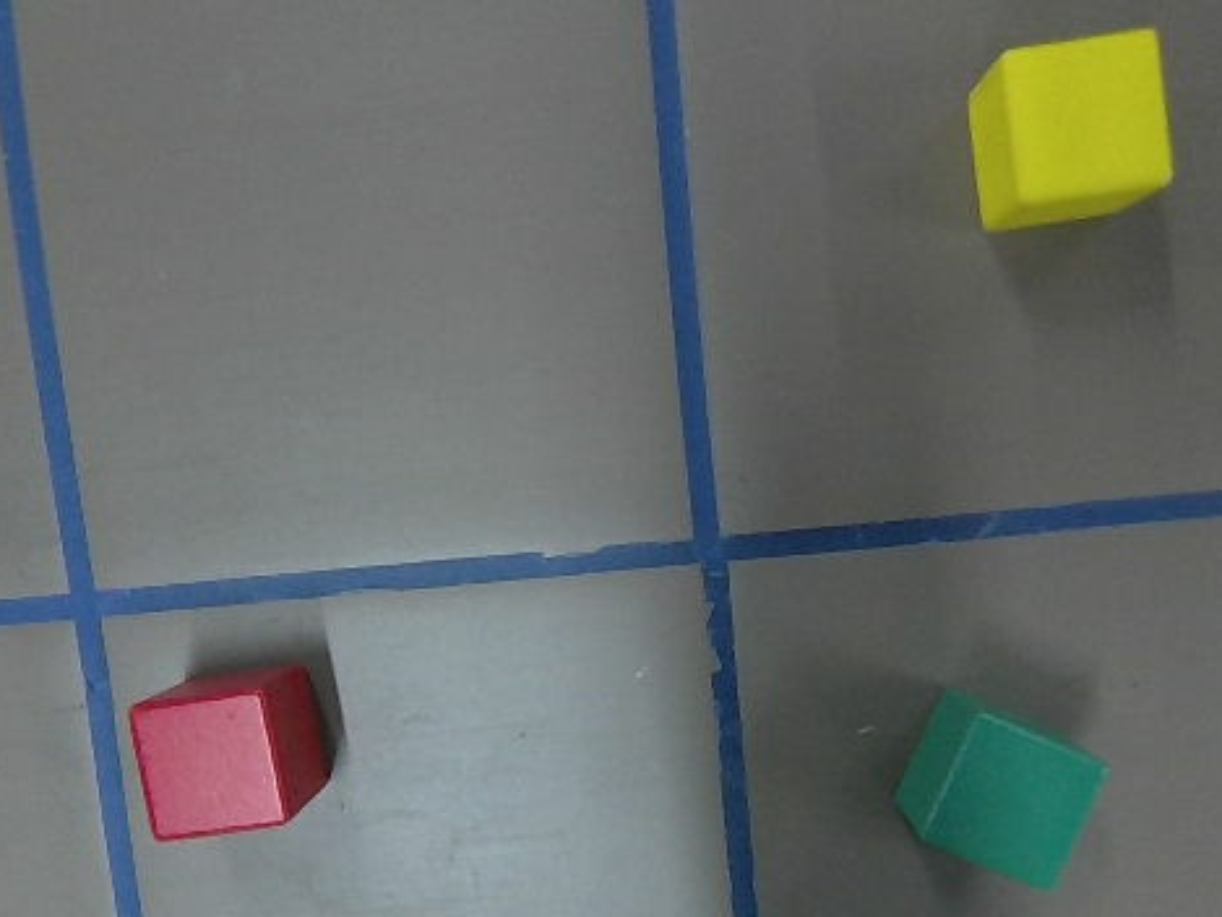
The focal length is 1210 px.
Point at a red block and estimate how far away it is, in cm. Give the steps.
Pixel: (233, 754)
Endpoints: (141, 770), (320, 735)
Apparent size = sqrt((320 - 141)^2 + (770 - 735)^2) = 182 px
True size ≈ 6.5 cm
Distance from the camera = focal length * true size / apparent size = 1210 * 6.5 / 182 = 43.2 cm
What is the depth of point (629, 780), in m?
0.467
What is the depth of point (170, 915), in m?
0.478
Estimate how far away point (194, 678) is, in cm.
46.6
